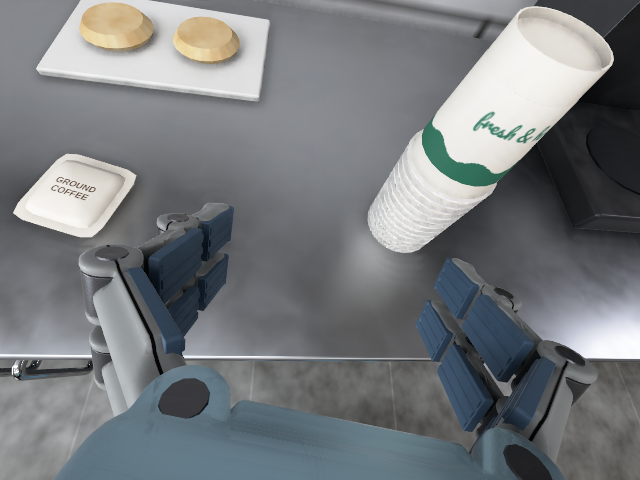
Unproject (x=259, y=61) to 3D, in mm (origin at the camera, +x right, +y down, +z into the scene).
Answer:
(-97, -288, 432)

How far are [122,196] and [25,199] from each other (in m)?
0.095

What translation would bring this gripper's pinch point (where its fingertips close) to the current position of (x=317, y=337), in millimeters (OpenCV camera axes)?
(-9, 86, 140)

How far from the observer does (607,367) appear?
1.346 m

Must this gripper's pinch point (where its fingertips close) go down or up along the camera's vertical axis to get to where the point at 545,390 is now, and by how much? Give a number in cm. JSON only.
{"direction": "down", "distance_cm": 2.1}

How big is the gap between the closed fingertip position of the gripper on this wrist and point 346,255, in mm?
185

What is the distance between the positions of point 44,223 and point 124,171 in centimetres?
9.5

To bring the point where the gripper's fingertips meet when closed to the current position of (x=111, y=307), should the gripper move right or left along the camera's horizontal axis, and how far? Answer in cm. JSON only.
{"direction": "left", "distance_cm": 5.8}

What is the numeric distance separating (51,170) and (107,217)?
0.309 ft

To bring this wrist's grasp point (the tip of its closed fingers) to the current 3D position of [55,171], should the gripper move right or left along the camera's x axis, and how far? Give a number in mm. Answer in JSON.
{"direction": "left", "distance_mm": 304}

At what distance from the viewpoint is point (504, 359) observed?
0.093 metres

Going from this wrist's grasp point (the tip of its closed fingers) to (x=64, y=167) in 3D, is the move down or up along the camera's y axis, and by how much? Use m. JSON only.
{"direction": "up", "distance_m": 0.101}

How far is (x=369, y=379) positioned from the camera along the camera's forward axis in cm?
116.9

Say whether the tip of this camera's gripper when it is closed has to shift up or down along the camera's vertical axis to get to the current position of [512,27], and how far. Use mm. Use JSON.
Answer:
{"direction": "up", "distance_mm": 139}

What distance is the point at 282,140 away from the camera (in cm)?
38.9

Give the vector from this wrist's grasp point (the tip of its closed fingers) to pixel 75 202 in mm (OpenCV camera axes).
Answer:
(-271, -59, 143)

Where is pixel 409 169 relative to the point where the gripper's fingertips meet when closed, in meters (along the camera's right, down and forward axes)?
(0.076, -0.083, 0.100)

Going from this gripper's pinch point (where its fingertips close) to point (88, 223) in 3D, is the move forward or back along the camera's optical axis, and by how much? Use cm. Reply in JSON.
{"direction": "forward", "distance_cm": 14.1}

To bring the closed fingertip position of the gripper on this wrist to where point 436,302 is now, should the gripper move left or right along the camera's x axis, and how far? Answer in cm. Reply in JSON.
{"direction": "right", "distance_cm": 5.9}

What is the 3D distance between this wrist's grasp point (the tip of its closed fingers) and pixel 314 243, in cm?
18.4
